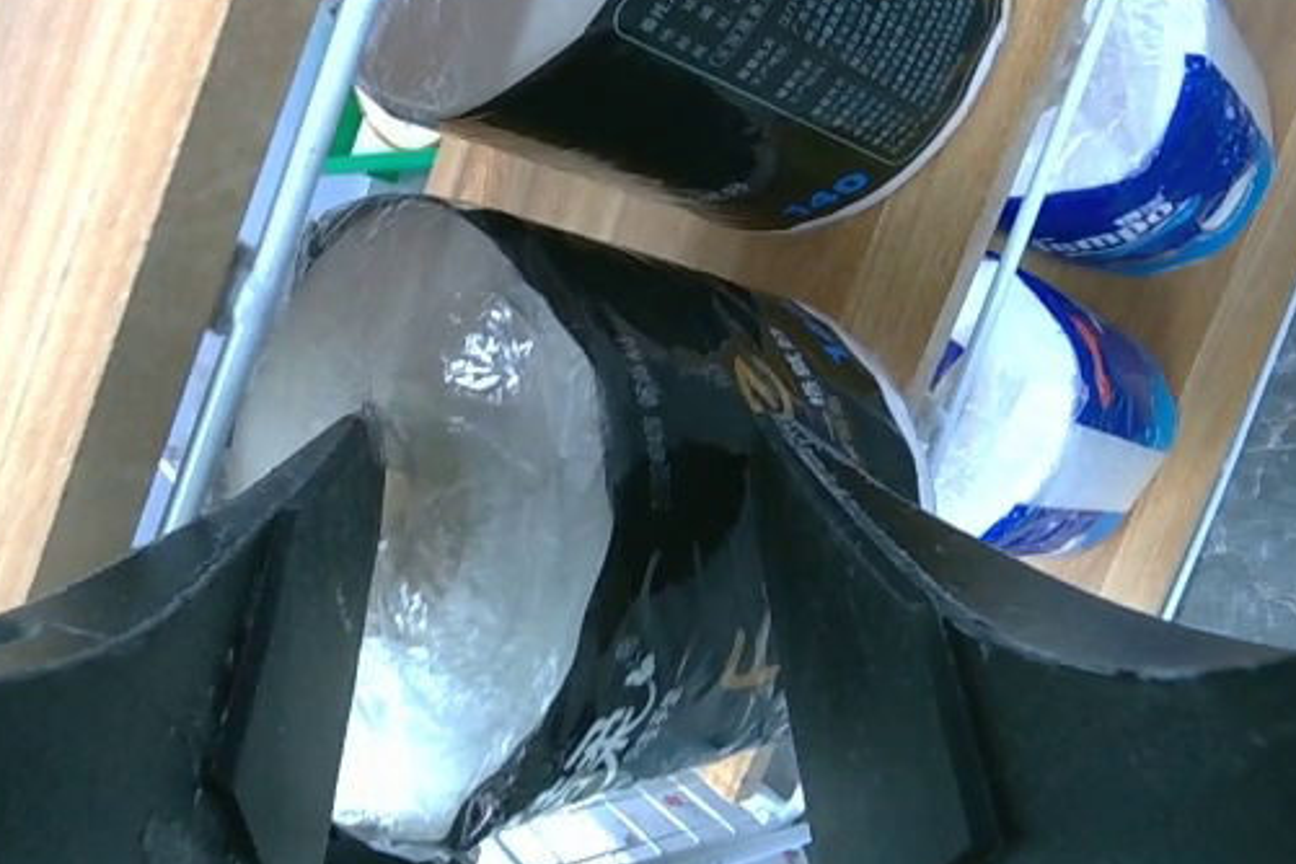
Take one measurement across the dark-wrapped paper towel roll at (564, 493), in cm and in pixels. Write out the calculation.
Real span ~ 8.9 cm
Endpoints: (458, 848), (635, 258)
Span in pixels = sqrt((635 - 458)**2 + (848 - 258)**2) = 616 px
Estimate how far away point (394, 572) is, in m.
0.141
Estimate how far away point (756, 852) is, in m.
0.207
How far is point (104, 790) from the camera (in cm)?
6.2
